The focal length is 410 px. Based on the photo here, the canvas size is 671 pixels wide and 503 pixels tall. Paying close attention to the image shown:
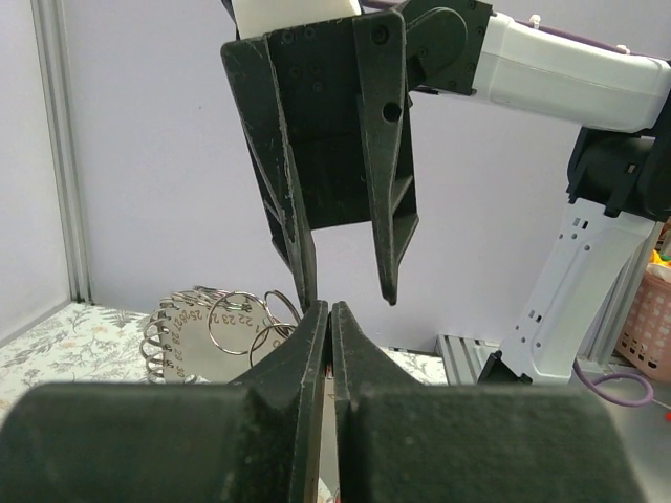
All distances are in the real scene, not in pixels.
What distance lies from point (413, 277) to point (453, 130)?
0.271 m

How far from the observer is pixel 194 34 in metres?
0.665

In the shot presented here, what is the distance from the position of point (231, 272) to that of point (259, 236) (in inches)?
3.90

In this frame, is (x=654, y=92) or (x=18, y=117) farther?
(x=18, y=117)

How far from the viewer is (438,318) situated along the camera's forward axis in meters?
0.796

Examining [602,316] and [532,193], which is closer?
[532,193]

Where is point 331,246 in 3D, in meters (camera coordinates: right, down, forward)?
(-0.011, -0.019, 0.769)

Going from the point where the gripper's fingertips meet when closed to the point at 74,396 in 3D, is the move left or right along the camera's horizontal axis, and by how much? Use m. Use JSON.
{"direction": "left", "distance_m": 0.018}

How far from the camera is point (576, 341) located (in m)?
0.414

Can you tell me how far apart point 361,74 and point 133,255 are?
2.519ft

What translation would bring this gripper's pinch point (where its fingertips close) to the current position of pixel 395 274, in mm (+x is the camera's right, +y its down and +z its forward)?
(27, -12, 13)

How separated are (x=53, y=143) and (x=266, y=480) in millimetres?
882

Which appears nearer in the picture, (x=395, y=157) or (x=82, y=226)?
(x=395, y=157)

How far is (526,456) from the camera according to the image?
3.1 centimetres

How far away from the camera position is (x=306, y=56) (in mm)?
186

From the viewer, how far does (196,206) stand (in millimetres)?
767

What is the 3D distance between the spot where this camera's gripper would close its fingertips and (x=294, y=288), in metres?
0.664

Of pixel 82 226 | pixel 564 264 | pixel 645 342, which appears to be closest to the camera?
pixel 564 264

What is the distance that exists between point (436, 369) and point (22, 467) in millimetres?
717

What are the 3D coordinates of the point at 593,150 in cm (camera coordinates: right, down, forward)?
(23.9, -9.9, 37.6)

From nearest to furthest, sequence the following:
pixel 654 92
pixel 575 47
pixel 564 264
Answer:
pixel 575 47 < pixel 654 92 < pixel 564 264

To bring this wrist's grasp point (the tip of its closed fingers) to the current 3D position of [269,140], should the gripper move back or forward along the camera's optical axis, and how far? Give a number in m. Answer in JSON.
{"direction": "forward", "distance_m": 0.029}

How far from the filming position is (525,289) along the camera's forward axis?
76.2 centimetres

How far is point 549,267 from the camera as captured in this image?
418 mm

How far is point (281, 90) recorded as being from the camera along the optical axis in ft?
0.630

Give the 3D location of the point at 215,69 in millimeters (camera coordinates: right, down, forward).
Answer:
(-206, -315, 681)

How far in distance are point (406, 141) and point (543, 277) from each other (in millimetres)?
298
